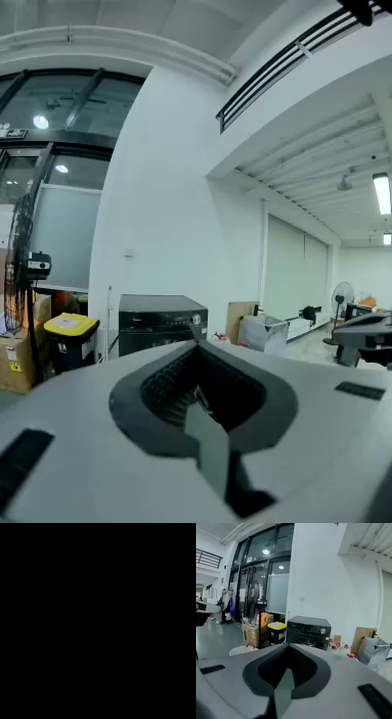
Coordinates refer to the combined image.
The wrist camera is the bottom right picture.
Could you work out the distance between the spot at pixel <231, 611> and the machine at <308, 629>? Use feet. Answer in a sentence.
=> That's roughly 10.6 feet.
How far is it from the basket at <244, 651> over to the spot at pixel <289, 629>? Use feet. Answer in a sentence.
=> It's about 2.5 feet.
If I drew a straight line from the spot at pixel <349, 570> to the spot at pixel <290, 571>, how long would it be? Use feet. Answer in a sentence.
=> I'd say 4.5 feet.
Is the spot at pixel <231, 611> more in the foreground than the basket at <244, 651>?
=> no
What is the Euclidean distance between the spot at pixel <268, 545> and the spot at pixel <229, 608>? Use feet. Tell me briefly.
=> About 10.1 feet apart.
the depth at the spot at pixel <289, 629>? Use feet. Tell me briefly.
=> Somewhere near 3.4 feet.
